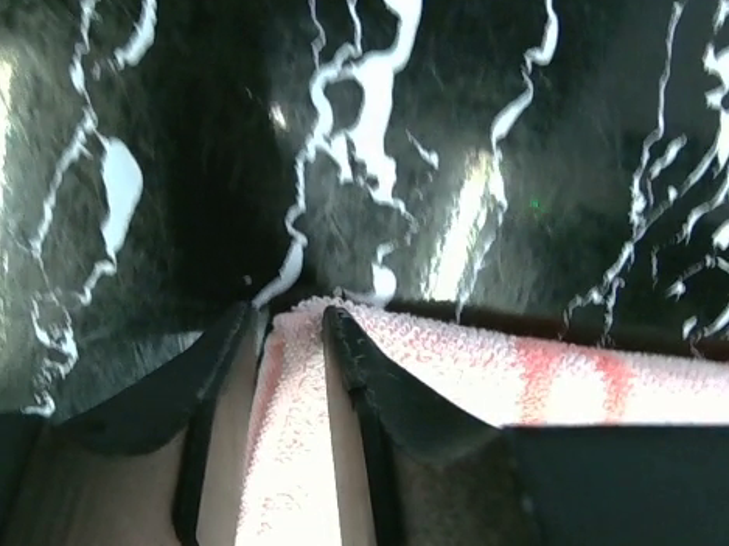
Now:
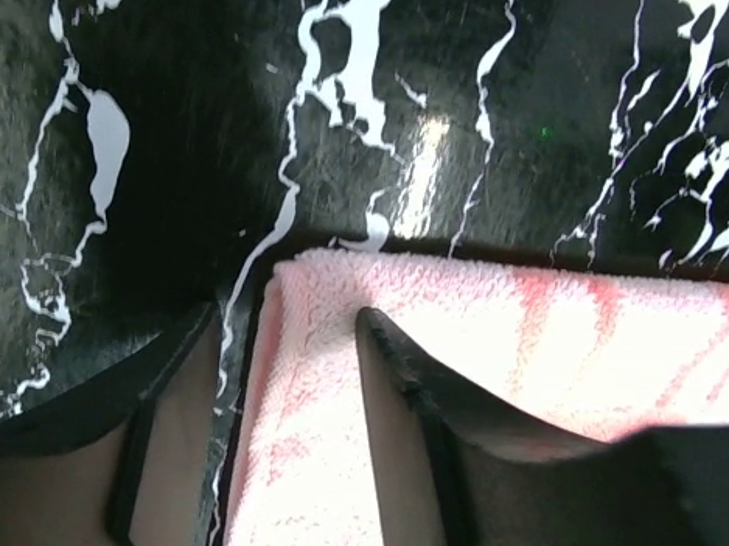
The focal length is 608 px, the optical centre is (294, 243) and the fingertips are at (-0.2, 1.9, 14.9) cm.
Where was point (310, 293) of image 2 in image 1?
[309, 344]
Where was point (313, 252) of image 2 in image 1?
[316, 302]
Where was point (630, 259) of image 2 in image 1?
[651, 327]
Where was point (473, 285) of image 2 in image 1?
[471, 352]
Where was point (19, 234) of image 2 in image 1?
[32, 269]
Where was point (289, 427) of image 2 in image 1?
[284, 475]
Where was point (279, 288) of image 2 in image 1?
[280, 341]
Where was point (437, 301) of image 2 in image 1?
[431, 364]
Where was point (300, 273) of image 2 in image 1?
[302, 324]
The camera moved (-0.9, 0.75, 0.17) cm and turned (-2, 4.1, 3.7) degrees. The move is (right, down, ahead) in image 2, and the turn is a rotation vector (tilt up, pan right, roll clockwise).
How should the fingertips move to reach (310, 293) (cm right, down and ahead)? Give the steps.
Match in image 1: (309, 344)
Lens distortion: small
Corrected for the turn = (309, 344) rotated by (2, -4.1, -3.7) degrees = (271, 323)
Disparity in x = 271 - 310 = -39 px
Pixels from centre = 271 - 294 = -23 px
Depth = (focal length * move right - pixels from centre * move ahead) / disparity = (608 * (-0.9) - (-23) * 0.17) / (-39) = (-547.2 - (-3.91)) / (-39) = -543.29 / (-39) = 13.9 cm
Right of the camera = (x - centre x) * depth / focal length = (310 - 294) * 13.9 / 608 = 0.4 cm
Down from the camera = (y - centre y) * depth / focal length = (293 - 243) * 13.9 / 608 = 1.1 cm
From the fingertips = (right, down, depth) - fingertips = (0.4, 1.1, 13.9) - (-0.2, 1.9, 14.9) = (0.6, -0.8, -1.0) cm
Between the fingers? maybe
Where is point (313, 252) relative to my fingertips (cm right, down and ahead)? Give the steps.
Match in image 1: (316, 302)
Lens distortion: small
Corrected for the turn = (316, 302) rotated by (2, -4.1, -3.7) degrees = (276, 281)
Disparity in x = 276 - 313 = -37 px
Pixels from centre = 276 - 294 = -18 px
Depth = (focal length * move right - pixels from centre * move ahead) / disparity = (608 * (-0.9) - (-18) * 0.17) / (-37) = (-547.2 - (-3.06)) / (-37) = -544.14 / (-37) = 14.7 cm
Right of the camera = (x - centre x) * depth / focal length = (313 - 294) * 14.7 / 608 = 0.5 cm
Down from the camera = (y - centre y) * depth / focal length = (252 - 243) * 14.7 / 608 = 0.2 cm
From the fingertips = (right, down, depth) - fingertips = (0.5, 0.2, 14.7) - (-0.2, 1.9, 14.9) = (0.7, -1.7, -0.2) cm
Between the fingers? maybe
